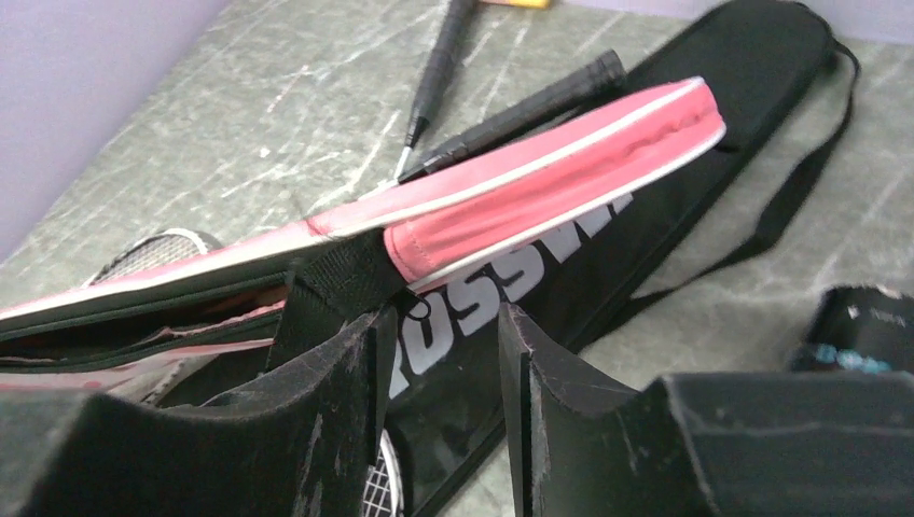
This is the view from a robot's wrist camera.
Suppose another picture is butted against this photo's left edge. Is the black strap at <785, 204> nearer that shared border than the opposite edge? No.
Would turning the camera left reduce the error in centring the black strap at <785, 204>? No.
